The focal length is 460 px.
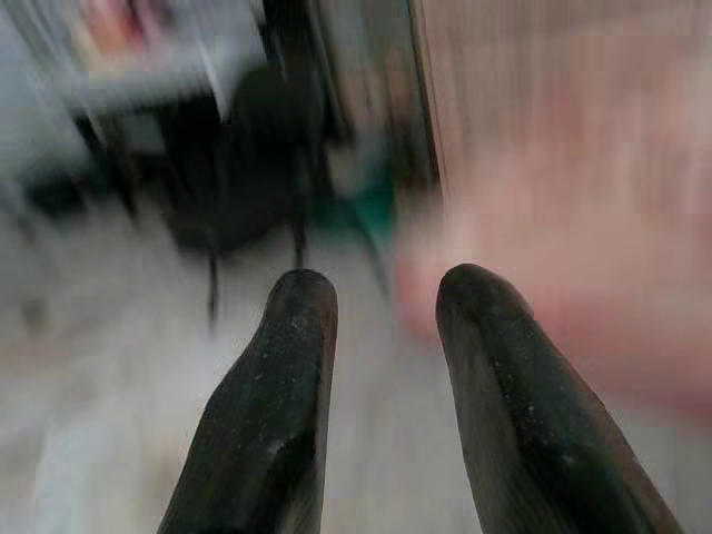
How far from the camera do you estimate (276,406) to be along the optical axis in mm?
59

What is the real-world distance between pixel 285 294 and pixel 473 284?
3.8 cm

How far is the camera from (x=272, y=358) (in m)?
0.066

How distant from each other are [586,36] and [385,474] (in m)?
0.931

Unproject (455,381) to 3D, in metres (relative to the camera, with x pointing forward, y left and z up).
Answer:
(0.095, -0.020, -0.024)

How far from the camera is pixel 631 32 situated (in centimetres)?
82.6

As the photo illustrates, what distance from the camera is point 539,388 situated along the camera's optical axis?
61 mm

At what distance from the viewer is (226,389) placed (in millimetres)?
64

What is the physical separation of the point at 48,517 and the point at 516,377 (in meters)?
1.177

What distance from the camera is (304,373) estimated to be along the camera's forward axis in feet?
0.207

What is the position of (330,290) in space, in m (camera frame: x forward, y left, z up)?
(0.099, 0.007, -0.006)

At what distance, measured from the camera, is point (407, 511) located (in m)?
0.797

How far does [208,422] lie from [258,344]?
1.4 cm

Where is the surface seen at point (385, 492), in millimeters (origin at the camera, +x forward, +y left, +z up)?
(831, -44, -421)

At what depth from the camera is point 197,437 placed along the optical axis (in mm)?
60

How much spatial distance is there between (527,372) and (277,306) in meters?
0.043

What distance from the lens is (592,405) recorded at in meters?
0.060
